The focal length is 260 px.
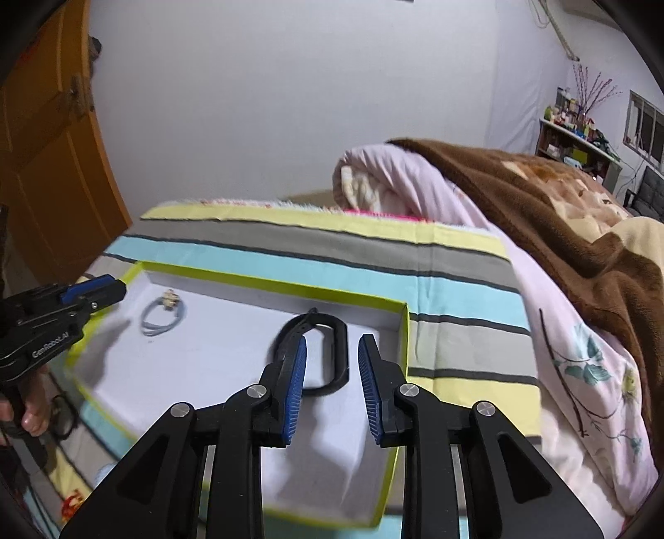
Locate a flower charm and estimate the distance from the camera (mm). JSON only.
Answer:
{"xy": [160, 317], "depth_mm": 209}

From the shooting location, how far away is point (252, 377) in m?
0.171

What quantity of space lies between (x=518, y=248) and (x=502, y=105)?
1.590 m

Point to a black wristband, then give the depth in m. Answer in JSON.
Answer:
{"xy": [336, 353], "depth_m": 0.167}

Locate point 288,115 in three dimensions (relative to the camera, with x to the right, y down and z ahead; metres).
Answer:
(-0.191, -0.742, 0.981)

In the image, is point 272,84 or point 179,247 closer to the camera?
point 179,247

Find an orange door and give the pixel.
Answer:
(46,166)

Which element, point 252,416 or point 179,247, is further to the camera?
point 179,247

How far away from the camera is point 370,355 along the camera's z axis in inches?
3.91

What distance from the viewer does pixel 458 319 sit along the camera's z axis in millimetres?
197

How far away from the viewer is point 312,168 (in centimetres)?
119.7

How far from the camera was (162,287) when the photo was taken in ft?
0.779

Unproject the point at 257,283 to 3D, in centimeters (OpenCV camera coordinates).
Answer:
(-6.0, 0.4, 20.4)

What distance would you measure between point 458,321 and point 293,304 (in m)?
0.140

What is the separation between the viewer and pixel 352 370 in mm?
175

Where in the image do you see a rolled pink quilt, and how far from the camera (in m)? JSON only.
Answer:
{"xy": [394, 187], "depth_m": 0.473}

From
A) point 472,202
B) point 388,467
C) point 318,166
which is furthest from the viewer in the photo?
point 318,166

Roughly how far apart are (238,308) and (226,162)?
109.9 centimetres

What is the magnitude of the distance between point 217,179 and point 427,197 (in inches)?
41.54

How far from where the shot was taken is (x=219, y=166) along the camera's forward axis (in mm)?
1055

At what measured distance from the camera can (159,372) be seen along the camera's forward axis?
16.9 cm
